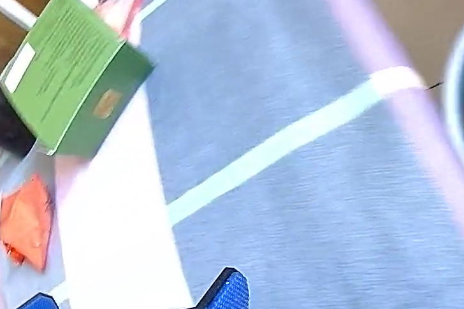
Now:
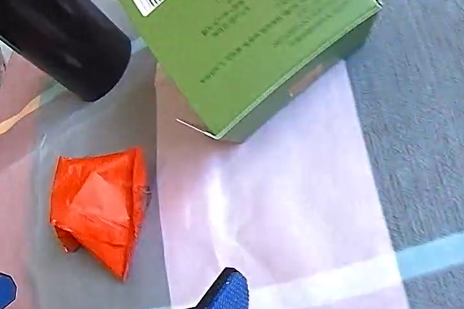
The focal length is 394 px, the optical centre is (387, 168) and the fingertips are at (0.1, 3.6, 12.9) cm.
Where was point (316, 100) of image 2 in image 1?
[128, 113]
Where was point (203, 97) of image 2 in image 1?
[43, 132]
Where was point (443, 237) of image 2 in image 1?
[191, 190]
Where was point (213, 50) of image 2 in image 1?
[43, 102]
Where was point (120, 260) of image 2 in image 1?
[40, 257]
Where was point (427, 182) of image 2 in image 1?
[182, 151]
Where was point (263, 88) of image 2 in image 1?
[69, 116]
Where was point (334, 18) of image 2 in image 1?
[98, 60]
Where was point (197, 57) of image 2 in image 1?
[37, 108]
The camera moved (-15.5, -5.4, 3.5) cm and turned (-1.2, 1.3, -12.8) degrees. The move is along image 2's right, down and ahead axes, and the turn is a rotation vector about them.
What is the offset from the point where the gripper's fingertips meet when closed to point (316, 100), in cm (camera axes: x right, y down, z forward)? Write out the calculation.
In image 1: (128, 113)
Lens distortion: too large to triangulate
Depth by eye ≈ 21.9 cm
Right of the camera ≈ -4.1 cm
Down from the camera ≈ -3.8 cm
Offset = (right, down, depth) - fingertips = (-4.1, -3.8, 21.9) - (0.1, 3.6, 12.9) = (-4.2, -7.4, 9.0) cm
Is that point where the fingertips would close? no
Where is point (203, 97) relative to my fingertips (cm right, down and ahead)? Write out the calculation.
In image 1: (43, 132)
Lens distortion: too large to triangulate
Depth by eye ≈ 15.5 cm
Right of the camera ≈ -8.0 cm
Down from the camera ≈ -3.1 cm
Offset = (right, down, depth) - fingertips = (-8.0, -3.1, 15.5) - (0.1, 3.6, 12.9) = (-8.1, -6.7, 2.6) cm
Is that point where the fingertips would close? no
